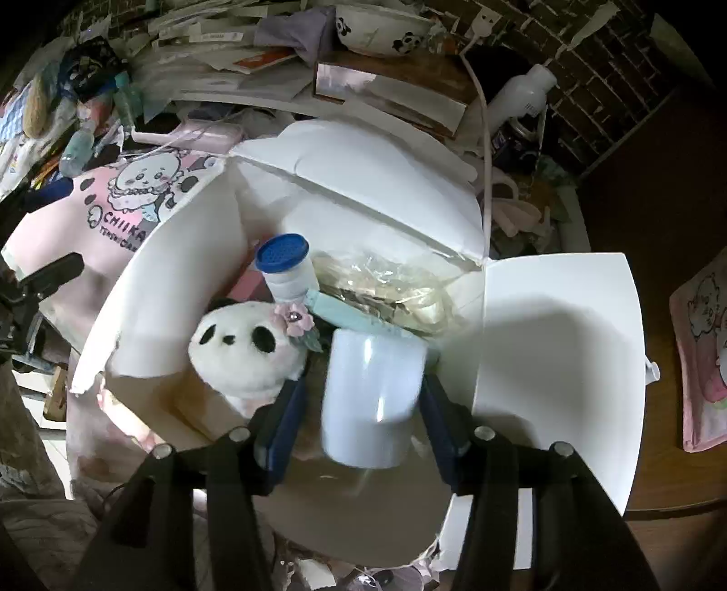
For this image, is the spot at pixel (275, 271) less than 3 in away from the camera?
No.
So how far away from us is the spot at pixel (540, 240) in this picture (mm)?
320 mm.
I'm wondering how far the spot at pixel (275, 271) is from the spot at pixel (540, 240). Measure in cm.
35.1 cm.
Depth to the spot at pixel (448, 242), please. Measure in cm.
12.6 cm.
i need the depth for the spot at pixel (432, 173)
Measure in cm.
16.4 cm.
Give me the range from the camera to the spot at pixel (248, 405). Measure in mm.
116 mm.
